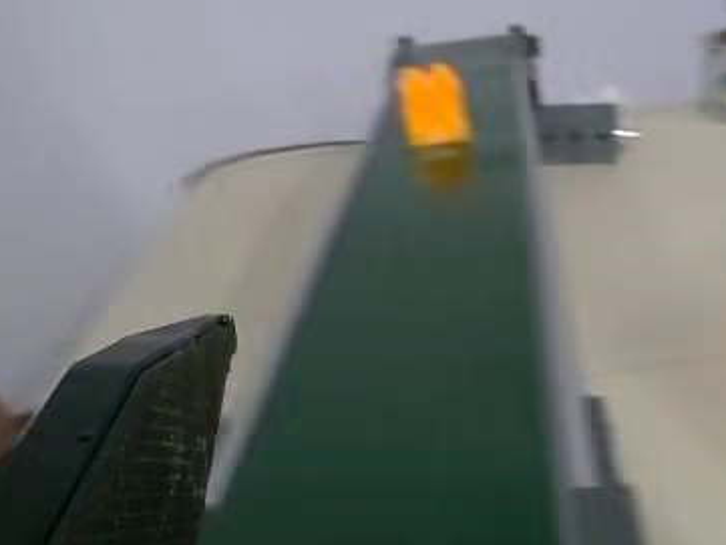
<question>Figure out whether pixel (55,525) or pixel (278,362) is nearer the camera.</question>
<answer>pixel (55,525)</answer>
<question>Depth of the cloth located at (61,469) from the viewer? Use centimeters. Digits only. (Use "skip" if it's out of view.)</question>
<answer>skip</answer>
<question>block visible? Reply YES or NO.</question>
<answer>YES</answer>
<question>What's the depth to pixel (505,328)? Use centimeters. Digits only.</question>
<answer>22.4</answer>
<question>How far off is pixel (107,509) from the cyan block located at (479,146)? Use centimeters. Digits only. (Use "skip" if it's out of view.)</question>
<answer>skip</answer>
